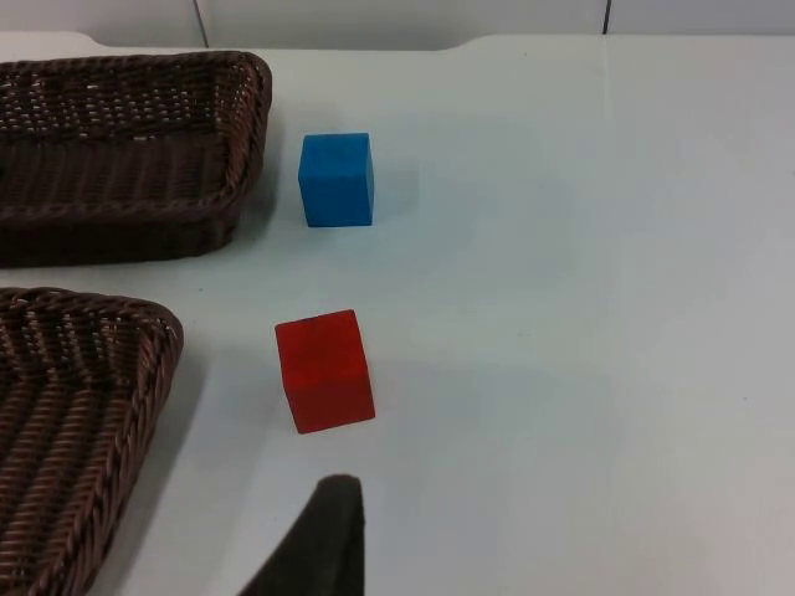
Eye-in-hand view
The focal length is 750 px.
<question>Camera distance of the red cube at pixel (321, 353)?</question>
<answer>~0.433 m</answer>
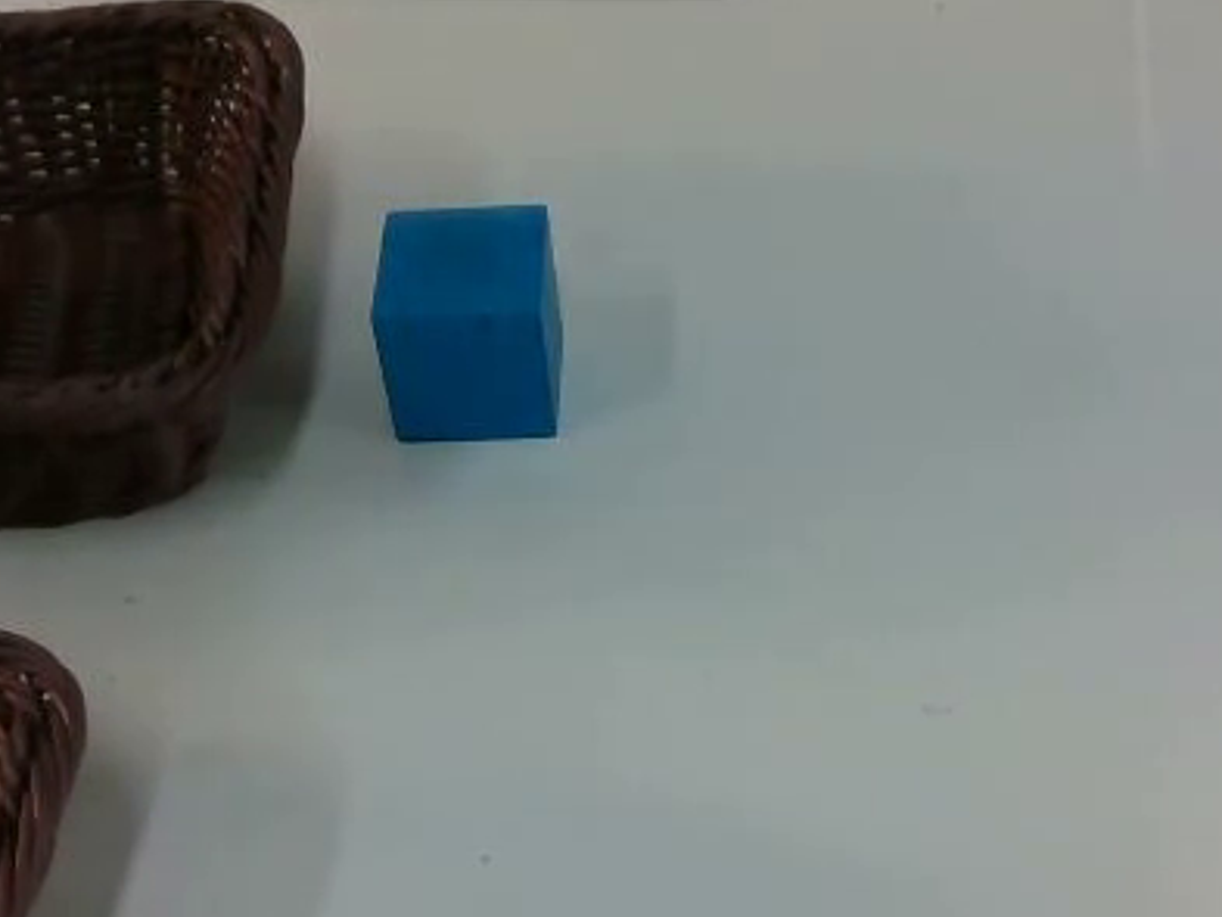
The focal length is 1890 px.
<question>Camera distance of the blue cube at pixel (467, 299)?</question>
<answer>~0.536 m</answer>
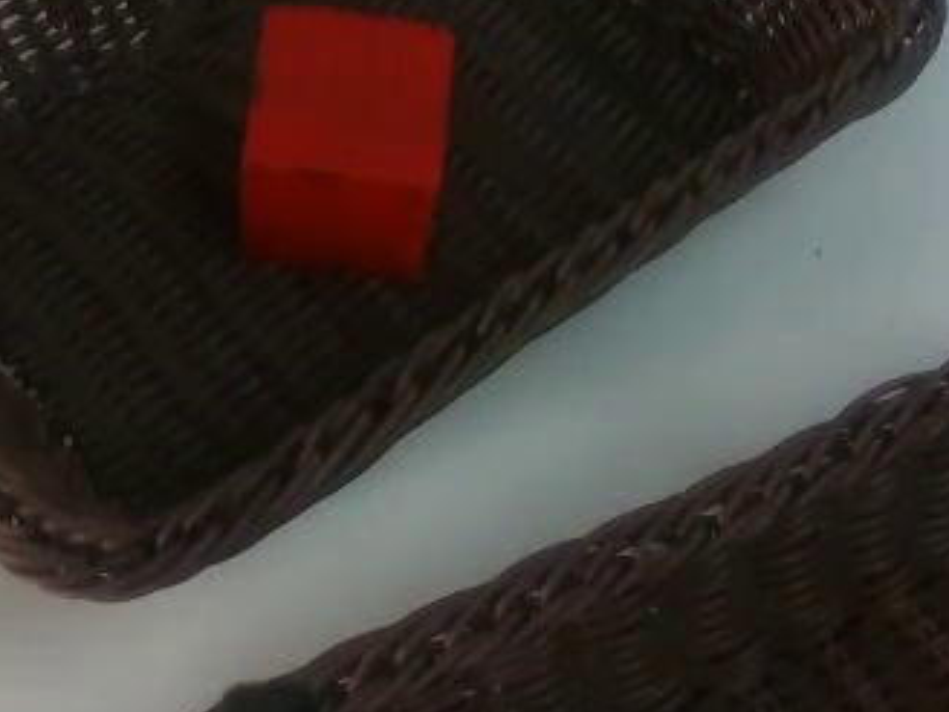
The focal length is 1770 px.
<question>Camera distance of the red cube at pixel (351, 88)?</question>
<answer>~0.444 m</answer>
